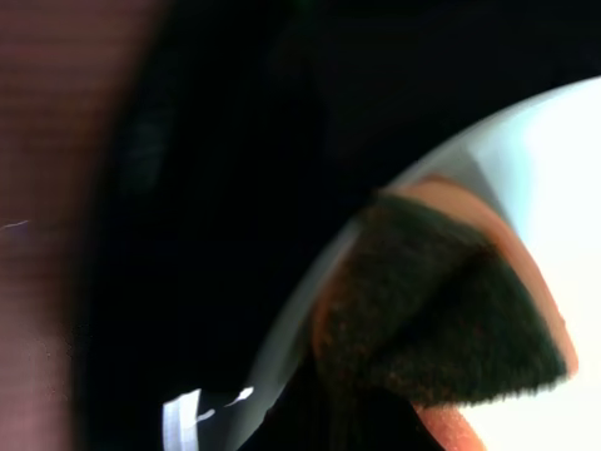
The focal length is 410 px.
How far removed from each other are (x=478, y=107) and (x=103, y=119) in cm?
8.7

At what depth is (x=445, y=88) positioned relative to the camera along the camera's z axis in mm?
99

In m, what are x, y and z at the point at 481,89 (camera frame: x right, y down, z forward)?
(0.046, -0.035, 0.099)

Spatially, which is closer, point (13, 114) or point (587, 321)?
point (13, 114)

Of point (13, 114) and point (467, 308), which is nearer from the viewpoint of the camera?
point (13, 114)

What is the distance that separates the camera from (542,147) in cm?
10.2

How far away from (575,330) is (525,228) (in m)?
0.04

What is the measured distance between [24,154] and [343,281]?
0.244 feet

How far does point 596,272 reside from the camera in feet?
0.37

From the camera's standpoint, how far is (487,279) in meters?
0.11

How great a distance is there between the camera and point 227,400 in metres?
0.11

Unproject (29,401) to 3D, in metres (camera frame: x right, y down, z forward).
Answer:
(-0.062, 0.041, 0.100)

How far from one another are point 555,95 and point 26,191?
12.6 cm

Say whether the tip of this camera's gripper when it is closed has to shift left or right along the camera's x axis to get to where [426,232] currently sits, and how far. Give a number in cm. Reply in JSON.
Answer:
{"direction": "right", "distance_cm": 2.4}

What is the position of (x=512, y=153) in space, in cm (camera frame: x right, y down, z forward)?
(5.6, -1.9, 10.2)

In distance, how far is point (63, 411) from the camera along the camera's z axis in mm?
101

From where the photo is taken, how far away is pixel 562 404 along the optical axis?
0.12 m

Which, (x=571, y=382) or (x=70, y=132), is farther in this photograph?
(x=571, y=382)

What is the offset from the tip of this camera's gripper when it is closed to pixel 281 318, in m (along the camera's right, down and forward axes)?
(-0.014, -0.010, 0.012)

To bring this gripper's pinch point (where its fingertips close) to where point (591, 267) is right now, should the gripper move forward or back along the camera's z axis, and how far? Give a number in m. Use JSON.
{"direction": "forward", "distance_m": 0.018}

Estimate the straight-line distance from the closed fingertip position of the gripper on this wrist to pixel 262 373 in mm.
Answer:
23

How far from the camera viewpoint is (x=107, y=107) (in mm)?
88

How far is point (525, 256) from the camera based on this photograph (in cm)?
11.0

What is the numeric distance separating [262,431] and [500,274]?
7.9 cm

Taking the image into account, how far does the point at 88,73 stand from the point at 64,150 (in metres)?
0.02
